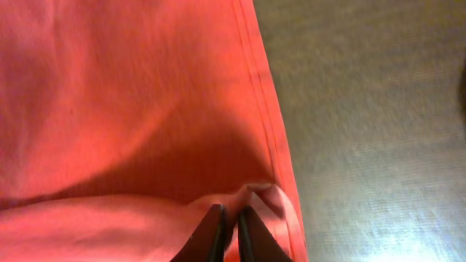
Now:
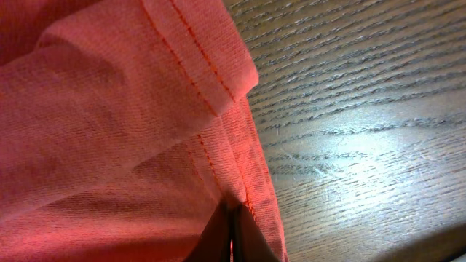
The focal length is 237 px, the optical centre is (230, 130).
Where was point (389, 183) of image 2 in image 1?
out of view
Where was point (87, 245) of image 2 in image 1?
out of view
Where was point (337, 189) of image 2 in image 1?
out of view
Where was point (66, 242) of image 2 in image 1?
out of view
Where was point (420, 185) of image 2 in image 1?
out of view
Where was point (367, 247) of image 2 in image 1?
out of view
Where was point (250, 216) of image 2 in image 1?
on the gripper
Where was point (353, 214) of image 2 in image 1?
out of view
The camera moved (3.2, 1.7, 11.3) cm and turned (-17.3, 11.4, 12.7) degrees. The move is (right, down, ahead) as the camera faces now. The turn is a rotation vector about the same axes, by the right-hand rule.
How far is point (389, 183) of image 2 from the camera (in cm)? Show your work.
Match in image 1: out of view, so can't triangulate
Estimated depth ≈ 9.6 cm
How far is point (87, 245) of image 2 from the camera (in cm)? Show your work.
Match in image 1: out of view, so can't triangulate
Estimated depth ≈ 9.9 cm
